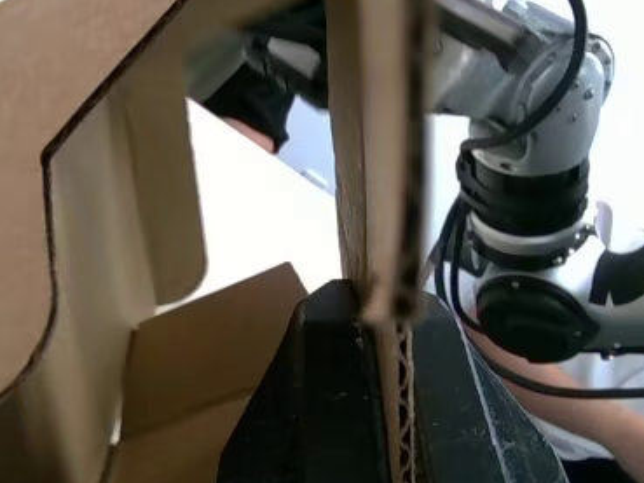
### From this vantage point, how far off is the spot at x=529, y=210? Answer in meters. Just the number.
0.345

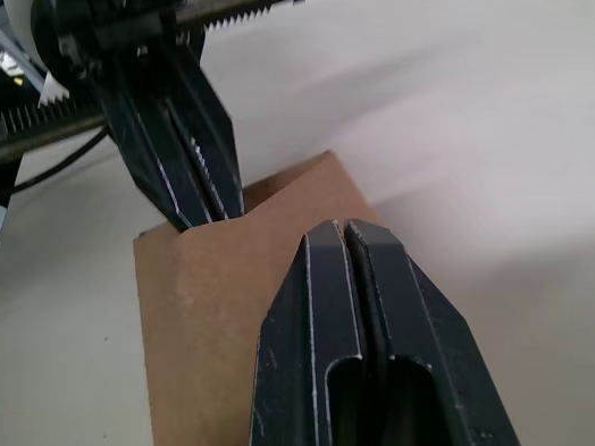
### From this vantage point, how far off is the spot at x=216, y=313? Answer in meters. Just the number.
0.099

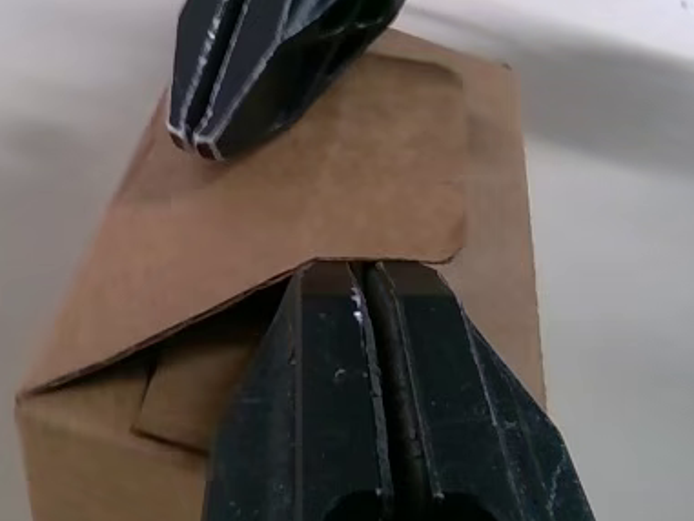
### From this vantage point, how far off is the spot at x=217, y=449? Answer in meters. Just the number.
0.063

